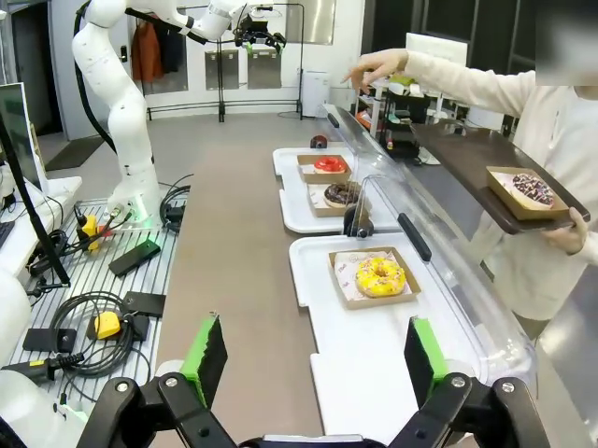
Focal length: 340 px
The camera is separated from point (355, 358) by 49.5 centimetres.
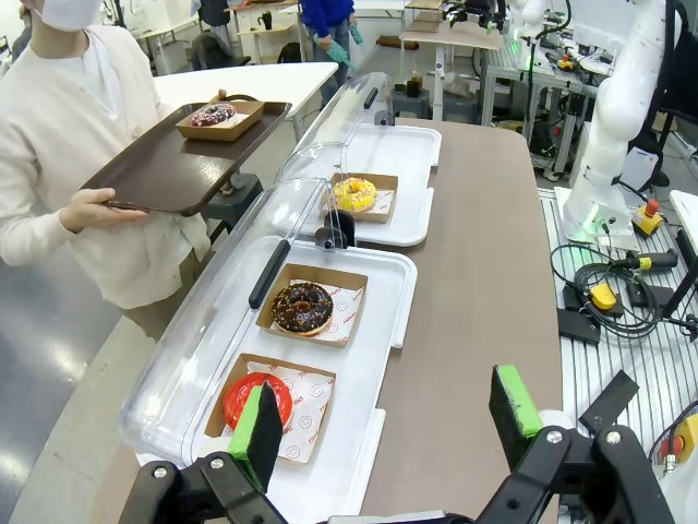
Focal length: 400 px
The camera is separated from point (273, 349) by 56.5 centimetres.
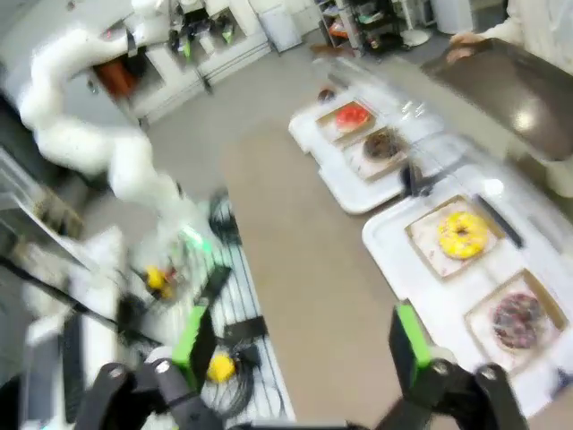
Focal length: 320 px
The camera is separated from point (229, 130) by 285.5 centimetres.
